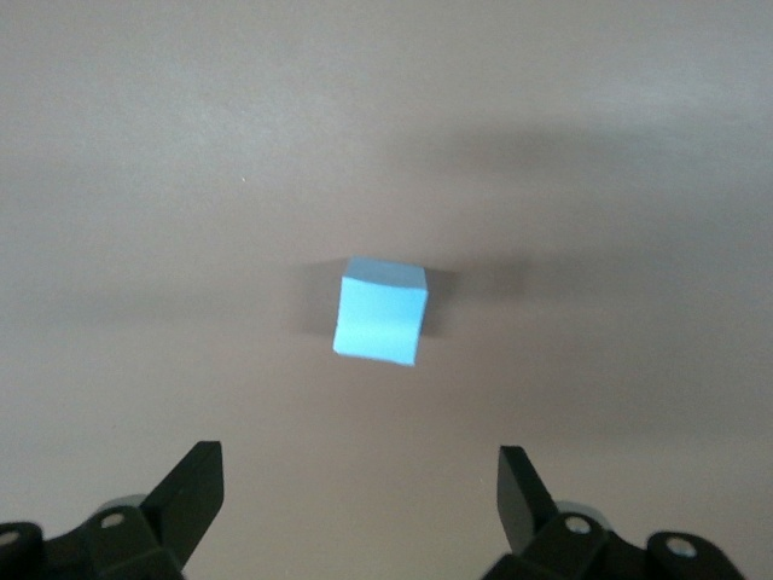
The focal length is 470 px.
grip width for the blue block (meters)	0.059
